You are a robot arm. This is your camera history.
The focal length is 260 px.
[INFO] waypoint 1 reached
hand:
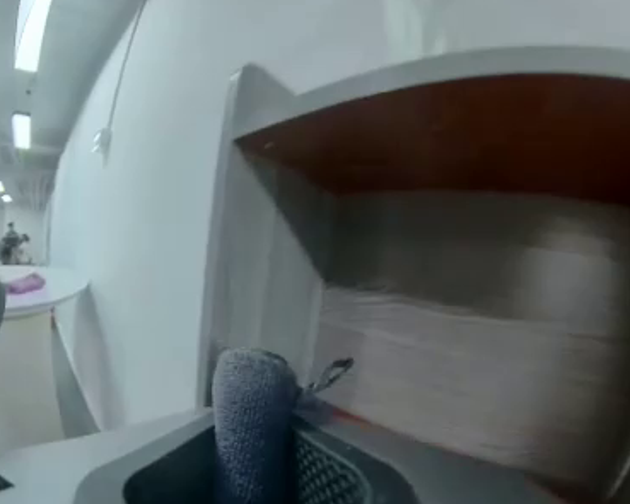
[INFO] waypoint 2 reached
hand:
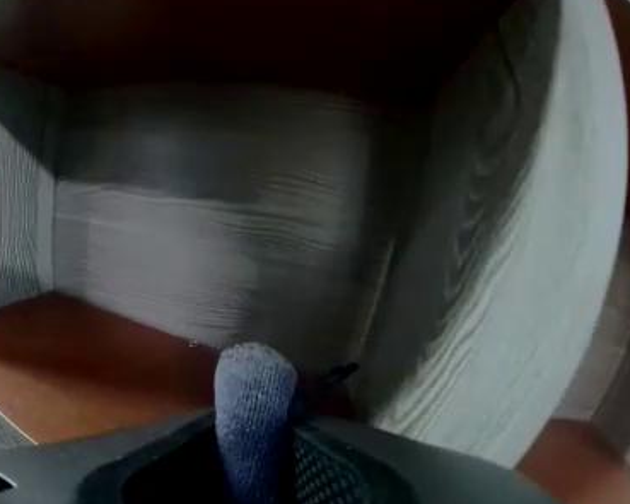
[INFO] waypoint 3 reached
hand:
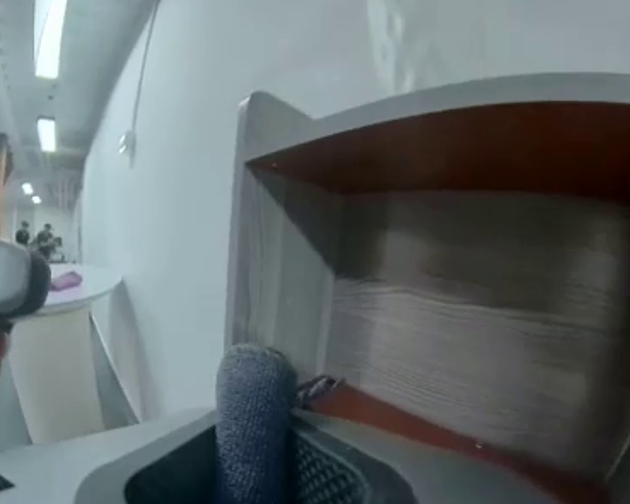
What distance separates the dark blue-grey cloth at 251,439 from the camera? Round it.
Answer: ~7 cm
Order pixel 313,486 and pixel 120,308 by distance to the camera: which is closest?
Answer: Pixel 313,486
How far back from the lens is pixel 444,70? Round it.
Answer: ~22 cm
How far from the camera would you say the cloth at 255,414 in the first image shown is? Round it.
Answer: ~7 cm
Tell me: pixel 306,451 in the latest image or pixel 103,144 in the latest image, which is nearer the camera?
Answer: Pixel 306,451 in the latest image
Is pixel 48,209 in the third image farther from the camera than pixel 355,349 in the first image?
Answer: Yes
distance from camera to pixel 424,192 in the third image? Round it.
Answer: ~23 cm
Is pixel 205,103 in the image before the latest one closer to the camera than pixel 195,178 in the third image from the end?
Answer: Yes
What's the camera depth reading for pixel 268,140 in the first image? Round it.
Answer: ~14 cm
